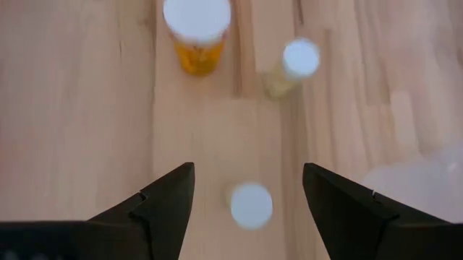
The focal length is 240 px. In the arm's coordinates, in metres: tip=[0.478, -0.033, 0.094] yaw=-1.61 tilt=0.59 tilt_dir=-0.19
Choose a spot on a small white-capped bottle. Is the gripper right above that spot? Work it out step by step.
Small white-capped bottle: pixel (252, 206)
Spot straight below the gripper: (231, 177)
Gap right in the image ≈ 0.006 m
Gap up in the image ≈ -0.019 m
Image right, in the arm's axes = (cos(yaw), sin(yaw)) = (cos(-1.61), sin(-1.61)) = (-0.039, -0.999)
Image up, in the arm's axes = (-sin(yaw), cos(yaw)) = (0.999, -0.039)
Move = gap right × image right + gap up × image up = 0.006 × (-0.039, -0.999) + (-0.019) × (0.999, -0.039) = (-0.019, -0.005) m
New position = tip + move = (0.478, -0.033) + (-0.019, -0.005) = (0.459, -0.038) m
Distance to move = √((-0.019)² + (-0.005)²) = 0.01965 m
Lined up (within 0.02 m)? 0.01965 < 0.02, so yes
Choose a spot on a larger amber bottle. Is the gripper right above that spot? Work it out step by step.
Larger amber bottle: pixel (195, 32)
Spot straight below the gripper: (231, 177)
Gap right in the image ≈ -0.031 m
Gap up in the image ≈ 0.090 m
Image right, in the arm's axes = (cos(yaw), sin(yaw)) = (cos(-1.61), sin(-1.61)) = (-0.039, -0.999)
Image up, in the arm's axes = (-sin(yaw), cos(yaw)) = (0.999, -0.039)
Move = gap right × image right + gap up × image up = -0.031 × (-0.039, -0.999) + 0.090 × (0.999, -0.039) = (0.091, 0.027) m
New position = tip + move = (0.478, -0.033) + (0.091, 0.027) = (0.569, -0.006) m
Distance to move = √(0.091² + 0.027²) = 0.095 m
Lined up (within 0.02 m)? 0.095 ≥ 0.02, so no
